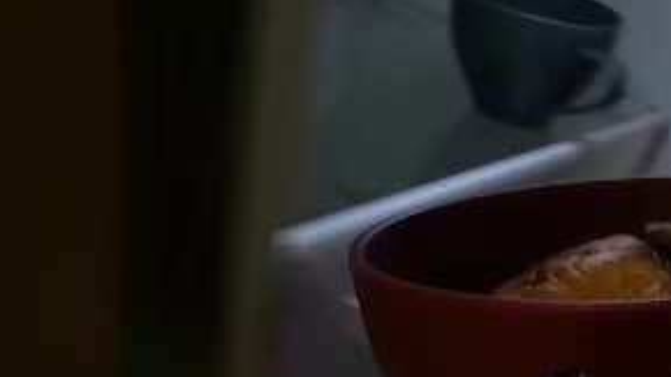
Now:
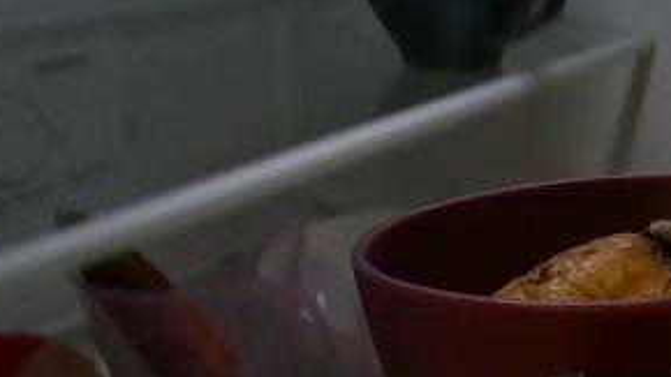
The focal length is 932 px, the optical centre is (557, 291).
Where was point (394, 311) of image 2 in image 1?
on the gripper
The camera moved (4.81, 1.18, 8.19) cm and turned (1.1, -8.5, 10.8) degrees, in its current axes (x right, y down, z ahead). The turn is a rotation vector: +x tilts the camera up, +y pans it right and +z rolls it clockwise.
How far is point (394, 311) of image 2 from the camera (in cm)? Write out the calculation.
Match in image 1: it moves with the camera, so can't triangulate
Depth ≈ 13.3 cm
